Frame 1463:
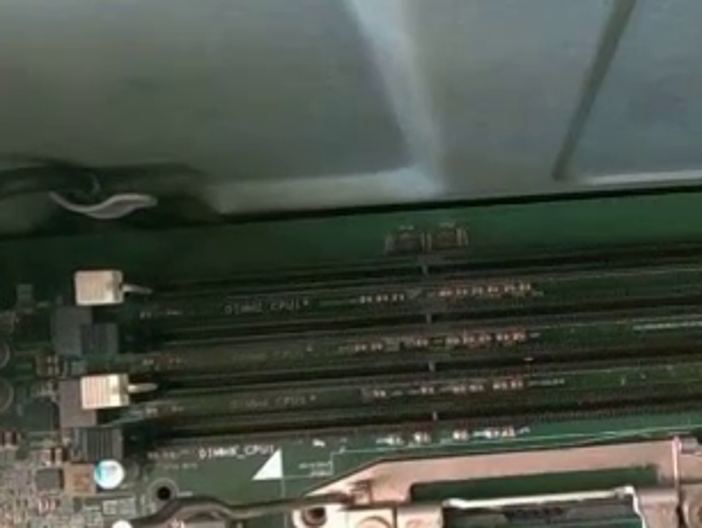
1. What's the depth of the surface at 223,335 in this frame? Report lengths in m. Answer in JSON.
{"answer_m": 0.199}
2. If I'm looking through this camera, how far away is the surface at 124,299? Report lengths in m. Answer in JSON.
{"answer_m": 0.192}
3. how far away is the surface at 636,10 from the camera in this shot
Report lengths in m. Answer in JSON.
{"answer_m": 0.090}
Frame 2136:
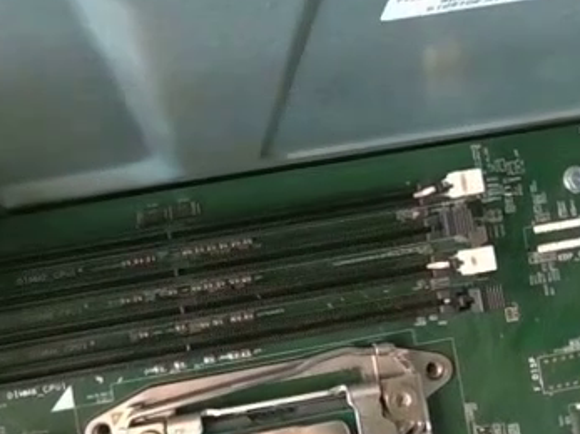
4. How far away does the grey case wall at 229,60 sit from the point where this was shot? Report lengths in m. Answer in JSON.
{"answer_m": 0.097}
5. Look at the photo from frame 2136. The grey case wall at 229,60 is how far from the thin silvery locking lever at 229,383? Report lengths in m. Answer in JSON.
{"answer_m": 0.107}
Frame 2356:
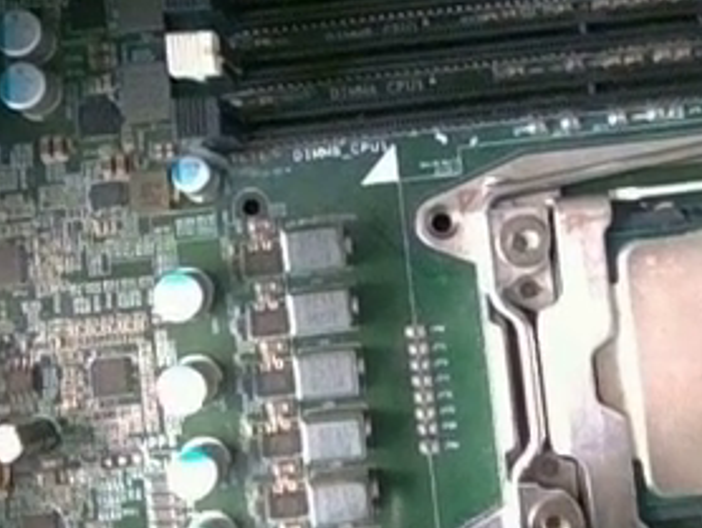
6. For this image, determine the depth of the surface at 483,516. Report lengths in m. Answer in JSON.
{"answer_m": 0.170}
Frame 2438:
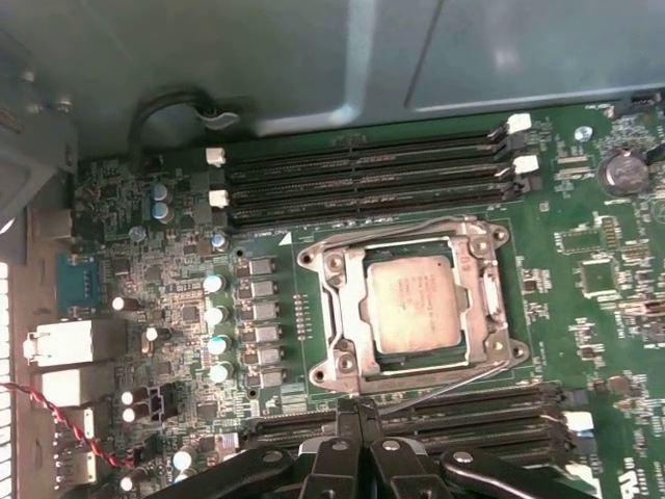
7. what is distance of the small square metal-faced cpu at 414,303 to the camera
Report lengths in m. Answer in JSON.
{"answer_m": 0.188}
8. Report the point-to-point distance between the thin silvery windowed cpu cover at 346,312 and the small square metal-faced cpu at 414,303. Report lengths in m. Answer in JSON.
{"answer_m": 0.031}
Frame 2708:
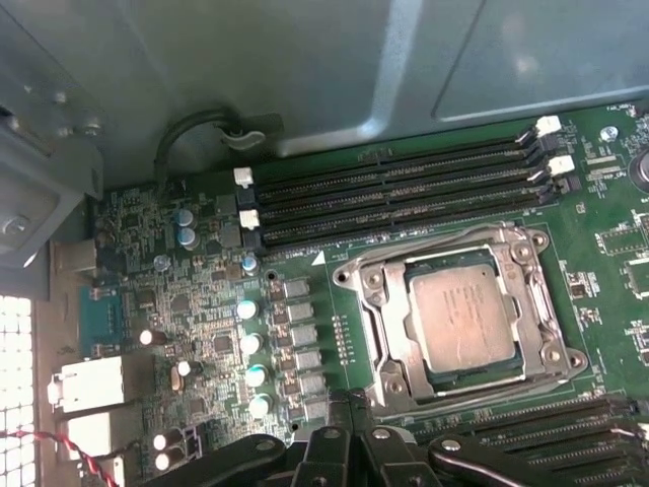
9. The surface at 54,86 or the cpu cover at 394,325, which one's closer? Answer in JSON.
{"answer": "surface at 54,86"}
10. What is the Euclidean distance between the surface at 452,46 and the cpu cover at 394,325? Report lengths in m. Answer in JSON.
{"answer_m": 0.111}
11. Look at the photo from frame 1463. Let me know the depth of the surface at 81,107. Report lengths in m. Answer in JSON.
{"answer_m": 0.137}
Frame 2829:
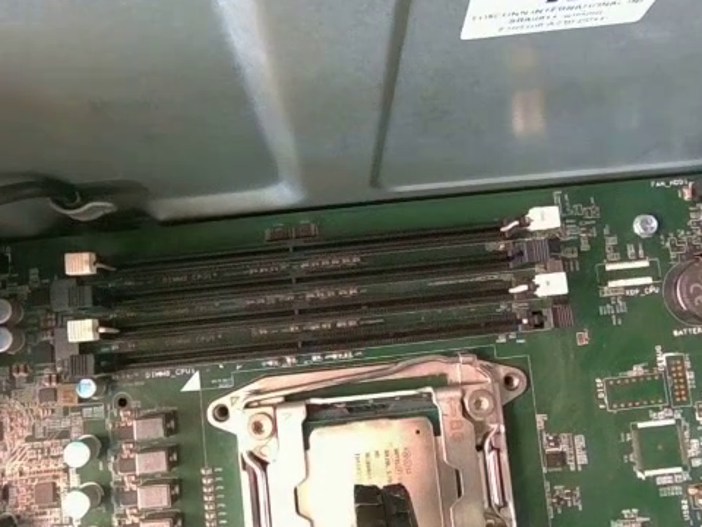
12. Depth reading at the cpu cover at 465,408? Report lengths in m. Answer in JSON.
{"answer_m": 0.180}
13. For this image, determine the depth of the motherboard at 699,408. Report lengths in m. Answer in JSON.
{"answer_m": 0.186}
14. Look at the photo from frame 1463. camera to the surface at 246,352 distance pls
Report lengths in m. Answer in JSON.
{"answer_m": 0.197}
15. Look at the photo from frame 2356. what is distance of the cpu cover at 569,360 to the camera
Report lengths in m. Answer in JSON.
{"answer_m": 0.162}
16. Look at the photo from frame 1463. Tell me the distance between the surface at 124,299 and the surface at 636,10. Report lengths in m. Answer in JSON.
{"answer_m": 0.130}
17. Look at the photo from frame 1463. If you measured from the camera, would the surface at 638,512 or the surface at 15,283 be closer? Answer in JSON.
{"answer": "surface at 638,512"}
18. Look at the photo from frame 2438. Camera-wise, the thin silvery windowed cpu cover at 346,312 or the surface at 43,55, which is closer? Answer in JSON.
{"answer": "surface at 43,55"}
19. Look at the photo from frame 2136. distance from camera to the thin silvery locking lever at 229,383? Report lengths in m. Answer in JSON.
{"answer_m": 0.179}
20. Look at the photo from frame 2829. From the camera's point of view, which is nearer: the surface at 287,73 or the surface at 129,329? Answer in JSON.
{"answer": "surface at 287,73"}
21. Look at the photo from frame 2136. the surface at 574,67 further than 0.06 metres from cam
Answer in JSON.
{"answer": true}
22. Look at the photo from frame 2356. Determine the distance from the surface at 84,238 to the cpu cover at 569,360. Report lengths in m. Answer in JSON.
{"answer_m": 0.084}
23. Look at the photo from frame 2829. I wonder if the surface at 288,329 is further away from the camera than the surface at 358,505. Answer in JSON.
{"answer": true}
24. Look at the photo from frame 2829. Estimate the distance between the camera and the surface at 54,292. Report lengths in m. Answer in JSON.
{"answer_m": 0.186}
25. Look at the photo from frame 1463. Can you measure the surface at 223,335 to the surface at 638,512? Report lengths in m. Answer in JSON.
{"answer_m": 0.094}
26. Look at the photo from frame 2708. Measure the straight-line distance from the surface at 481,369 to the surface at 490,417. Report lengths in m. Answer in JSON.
{"answer_m": 0.020}
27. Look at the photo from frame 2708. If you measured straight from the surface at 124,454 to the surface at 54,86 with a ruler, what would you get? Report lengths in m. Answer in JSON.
{"answer_m": 0.136}
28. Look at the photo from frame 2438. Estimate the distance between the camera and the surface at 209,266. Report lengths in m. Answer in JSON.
{"answer_m": 0.199}
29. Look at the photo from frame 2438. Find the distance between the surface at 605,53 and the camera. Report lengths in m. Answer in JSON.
{"answer_m": 0.171}
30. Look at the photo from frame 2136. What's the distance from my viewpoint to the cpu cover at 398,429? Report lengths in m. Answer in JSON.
{"answer_m": 0.179}
